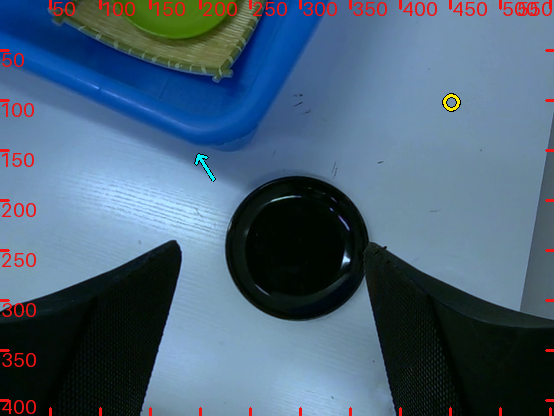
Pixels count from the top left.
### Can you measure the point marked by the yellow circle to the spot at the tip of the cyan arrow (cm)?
29.7 centimetres

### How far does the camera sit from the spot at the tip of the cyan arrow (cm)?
38.3 centimetres

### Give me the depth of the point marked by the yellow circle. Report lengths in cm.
39.1 centimetres

